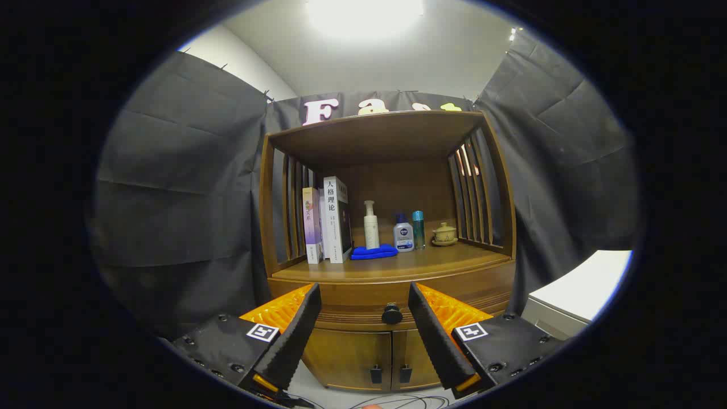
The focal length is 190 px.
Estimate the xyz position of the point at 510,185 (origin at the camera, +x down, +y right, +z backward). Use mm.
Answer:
(-52, 314, -307)

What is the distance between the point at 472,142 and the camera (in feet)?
1.468

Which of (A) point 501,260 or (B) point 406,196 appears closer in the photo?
(A) point 501,260

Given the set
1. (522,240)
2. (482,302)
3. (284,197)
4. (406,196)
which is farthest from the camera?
(522,240)

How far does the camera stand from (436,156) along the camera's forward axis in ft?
2.152

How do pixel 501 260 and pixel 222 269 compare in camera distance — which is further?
pixel 222 269

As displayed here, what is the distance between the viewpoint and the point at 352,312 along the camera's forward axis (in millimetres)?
304

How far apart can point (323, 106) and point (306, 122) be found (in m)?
0.214

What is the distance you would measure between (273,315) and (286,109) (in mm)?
1534

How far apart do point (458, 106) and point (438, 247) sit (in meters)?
1.473

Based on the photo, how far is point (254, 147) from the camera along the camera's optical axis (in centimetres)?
99.8

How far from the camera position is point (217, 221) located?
0.676 metres

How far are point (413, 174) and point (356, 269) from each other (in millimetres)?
473

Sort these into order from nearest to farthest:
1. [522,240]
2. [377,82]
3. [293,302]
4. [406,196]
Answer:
[293,302] → [406,196] → [522,240] → [377,82]

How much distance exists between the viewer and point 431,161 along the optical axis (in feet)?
2.278

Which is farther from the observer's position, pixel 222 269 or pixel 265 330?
pixel 222 269

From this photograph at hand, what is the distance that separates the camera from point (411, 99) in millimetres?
1260

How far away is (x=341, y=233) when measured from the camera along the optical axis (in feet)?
1.613

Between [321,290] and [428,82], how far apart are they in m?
2.327

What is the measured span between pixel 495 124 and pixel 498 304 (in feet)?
5.280

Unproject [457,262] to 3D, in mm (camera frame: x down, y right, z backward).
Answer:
(144, 204, -351)

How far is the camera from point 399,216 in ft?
1.871

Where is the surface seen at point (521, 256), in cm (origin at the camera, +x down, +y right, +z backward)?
(34.3, 94.4, -76.6)
